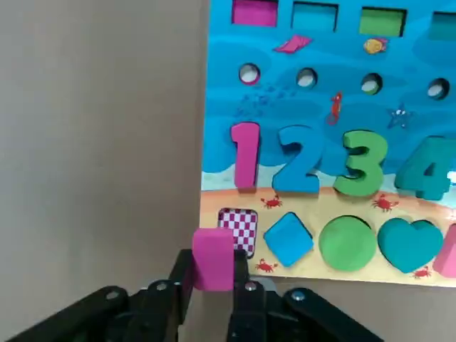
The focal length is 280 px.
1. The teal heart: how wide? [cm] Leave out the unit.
4
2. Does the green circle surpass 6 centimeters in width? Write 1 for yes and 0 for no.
0
